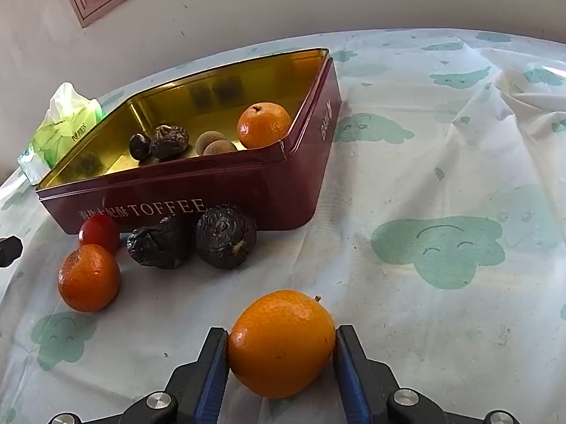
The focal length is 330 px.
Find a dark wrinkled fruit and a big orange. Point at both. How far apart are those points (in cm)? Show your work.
Dark wrinkled fruit: pixel (225, 236), depth: about 15.8 cm
Big orange: pixel (263, 122), depth: about 21.6 cm
Gap in the image plane: about 8.4 cm
Depth gap = 21.6 - 15.8 = 5.8 cm
Distance = sqrt(gap in the image plane^2 + depth gap^2) = sqrt(8.4^2 + 5.8^2) = 10.2 cm
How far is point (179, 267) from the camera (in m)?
0.180
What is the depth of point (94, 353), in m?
0.156
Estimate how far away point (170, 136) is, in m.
0.268
